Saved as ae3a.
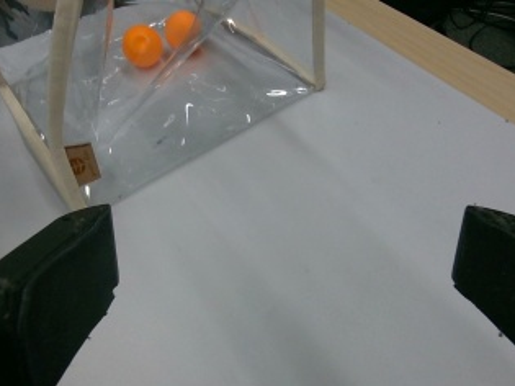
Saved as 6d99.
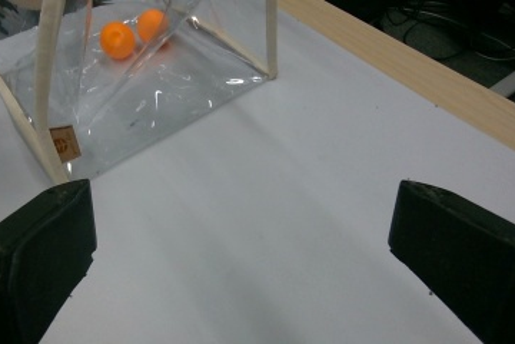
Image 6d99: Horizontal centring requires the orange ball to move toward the right.
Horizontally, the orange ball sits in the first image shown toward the left.
